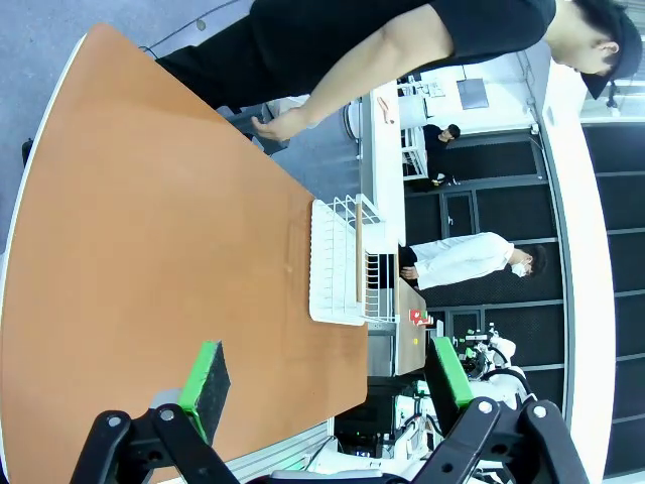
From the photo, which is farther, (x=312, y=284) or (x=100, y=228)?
(x=312, y=284)

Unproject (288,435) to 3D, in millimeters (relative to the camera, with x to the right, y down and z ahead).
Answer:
(-72, 401, 710)

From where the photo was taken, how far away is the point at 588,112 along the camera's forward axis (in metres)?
3.067

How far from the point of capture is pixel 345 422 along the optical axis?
1.805 meters

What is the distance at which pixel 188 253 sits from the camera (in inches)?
19.75

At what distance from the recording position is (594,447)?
2.331 meters

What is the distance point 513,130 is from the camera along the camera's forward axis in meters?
3.512

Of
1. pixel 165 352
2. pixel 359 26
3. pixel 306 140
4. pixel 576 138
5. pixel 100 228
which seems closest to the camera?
pixel 100 228

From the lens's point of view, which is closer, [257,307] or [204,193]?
[204,193]

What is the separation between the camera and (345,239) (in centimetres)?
110.7

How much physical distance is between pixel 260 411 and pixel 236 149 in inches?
18.95

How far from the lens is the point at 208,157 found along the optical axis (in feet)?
1.818

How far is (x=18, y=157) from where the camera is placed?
82.5 centimetres

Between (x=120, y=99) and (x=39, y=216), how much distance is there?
188 millimetres

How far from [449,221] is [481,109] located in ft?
4.289

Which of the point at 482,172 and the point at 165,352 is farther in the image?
the point at 482,172

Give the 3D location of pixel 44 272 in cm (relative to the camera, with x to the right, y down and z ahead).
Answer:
(-27.8, 2.5, 29.1)

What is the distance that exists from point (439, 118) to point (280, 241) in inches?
139.44

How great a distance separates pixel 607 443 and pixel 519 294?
5.879ft

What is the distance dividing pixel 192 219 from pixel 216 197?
0.070 m

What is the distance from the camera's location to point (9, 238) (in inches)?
10.21

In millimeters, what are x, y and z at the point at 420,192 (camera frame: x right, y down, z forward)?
(1072, -602, 3853)

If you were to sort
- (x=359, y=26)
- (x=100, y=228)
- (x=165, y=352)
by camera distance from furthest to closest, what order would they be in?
(x=359, y=26) > (x=165, y=352) > (x=100, y=228)
